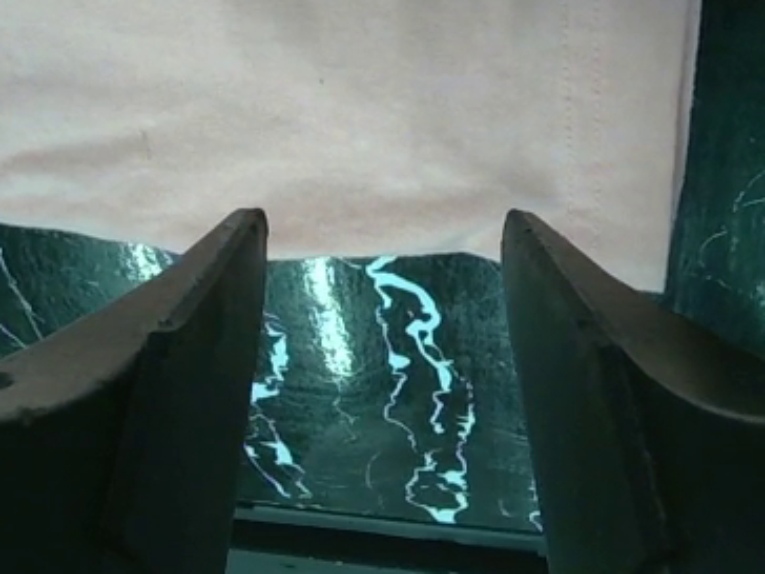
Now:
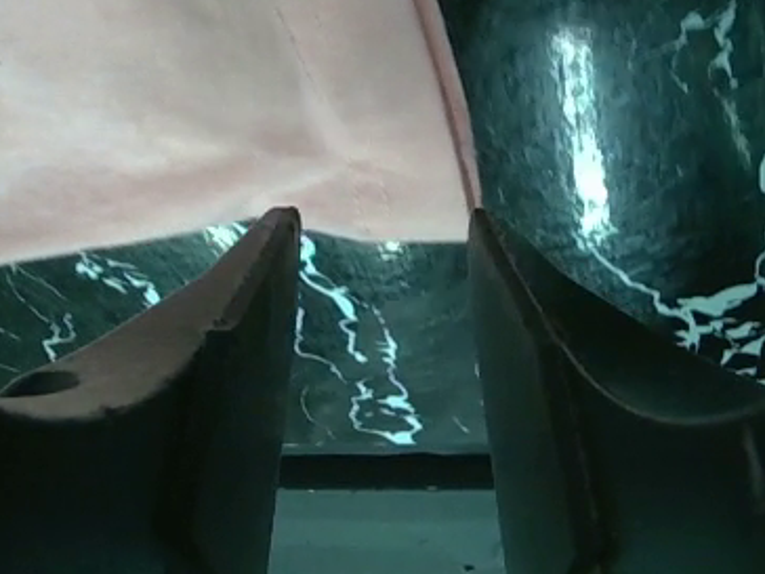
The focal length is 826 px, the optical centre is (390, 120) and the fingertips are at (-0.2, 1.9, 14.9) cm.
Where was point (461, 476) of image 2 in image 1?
[482, 565]
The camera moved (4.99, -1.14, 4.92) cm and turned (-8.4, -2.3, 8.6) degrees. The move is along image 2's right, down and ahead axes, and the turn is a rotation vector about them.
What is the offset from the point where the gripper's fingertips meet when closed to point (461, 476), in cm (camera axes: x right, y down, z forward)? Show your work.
In image 1: (482, 565)
Lens distortion: small
Corrected for the turn = (482, 565) rotated by (8.4, 2.3, -8.6) degrees = (562, 402)
Parallax in x = 562 - 461 = 101 px
Pixels from centre = 562 - 390 = 172 px
Depth = (focal length × move right - pixels from centre × move ahead) / parallax = (826 × 4.99 - 172 × 4.92) / 101 = (4121.74 - 846.24) / 101 = 3275.5 / 101 = 32.4 cm
Right of the camera = (x - centre x) × depth / focal length = (461 - 390) × 32.4 / 826 = 2.8 cm
Down from the camera = (y - centre y) × depth / focal length = (476 - 120) × 32.4 / 826 = 14.0 cm
From the fingertips = (right, down, depth) - fingertips = (2.8, 14.0, 32.4) - (-0.2, 1.9, 14.9) = (3.0, 12.1, 17.5) cm
Between the fingers? no
